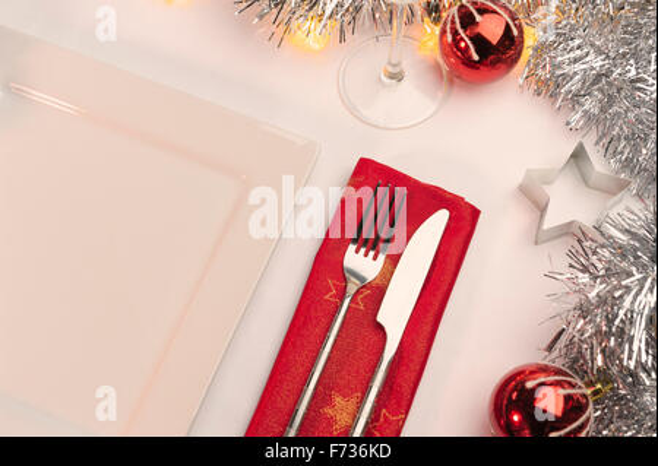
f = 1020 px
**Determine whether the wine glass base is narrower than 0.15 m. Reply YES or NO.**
YES.

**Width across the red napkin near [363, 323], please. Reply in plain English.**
I'd put it at 0.085 m.

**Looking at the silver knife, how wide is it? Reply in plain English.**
Maybe 0.019 m.

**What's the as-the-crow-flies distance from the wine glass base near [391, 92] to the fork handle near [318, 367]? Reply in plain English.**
About 0.199 m, straight-line.

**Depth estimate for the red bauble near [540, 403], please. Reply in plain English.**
The camera is 0.574 m from the red bauble near [540, 403].

